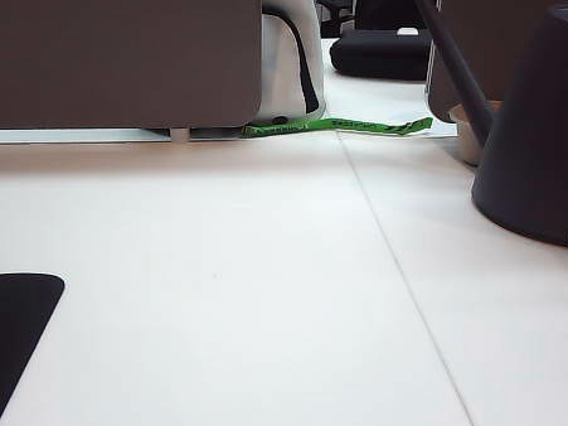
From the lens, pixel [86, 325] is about 37.4 centimeters away.
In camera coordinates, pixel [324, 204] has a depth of 55.0 centimeters.
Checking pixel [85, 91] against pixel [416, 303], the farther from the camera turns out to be pixel [85, 91].
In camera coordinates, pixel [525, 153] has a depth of 49.1 centimeters.
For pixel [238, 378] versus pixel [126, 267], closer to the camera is pixel [238, 378].
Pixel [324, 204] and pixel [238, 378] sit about 24.9 centimeters from each other.
